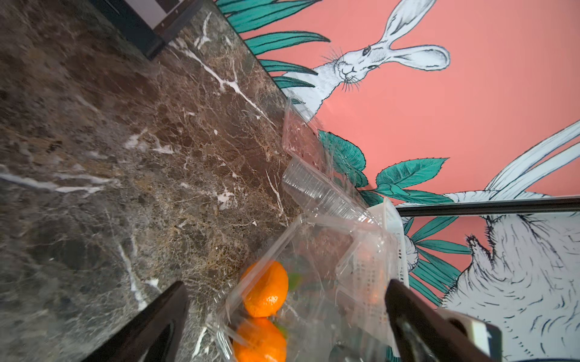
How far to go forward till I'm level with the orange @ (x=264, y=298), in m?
Around 0.087 meters forward.
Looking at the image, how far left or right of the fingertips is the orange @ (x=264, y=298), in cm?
Just about 2.3 centimeters to the left.
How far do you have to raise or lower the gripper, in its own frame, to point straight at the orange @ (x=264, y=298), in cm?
Shift 13.6 centimeters down.
